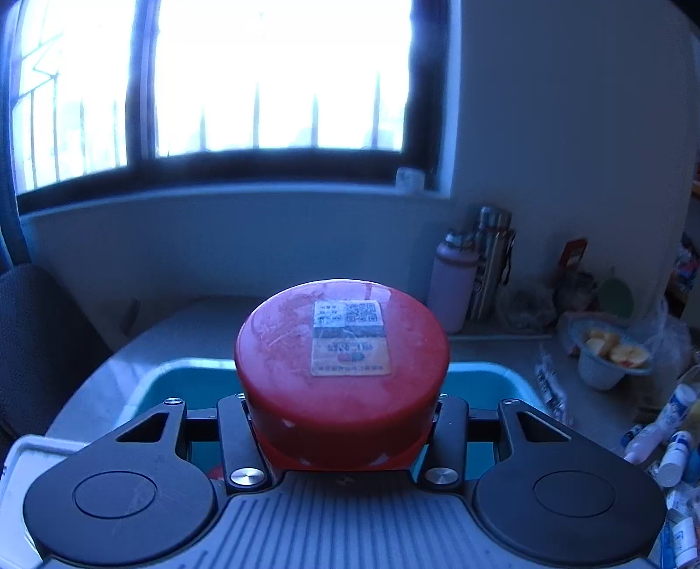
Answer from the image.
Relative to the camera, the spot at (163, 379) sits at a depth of 24.9cm.
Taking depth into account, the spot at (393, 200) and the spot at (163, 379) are 50.9cm apart.
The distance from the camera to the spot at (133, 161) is 64.0cm.
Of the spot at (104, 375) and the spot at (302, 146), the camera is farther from the spot at (302, 146).
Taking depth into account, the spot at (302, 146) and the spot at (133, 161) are 43.3cm apart.
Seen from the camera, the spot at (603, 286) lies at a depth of 62.5cm.
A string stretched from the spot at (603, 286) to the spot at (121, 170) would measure 123.4cm.
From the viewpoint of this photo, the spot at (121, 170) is 64.9cm away.
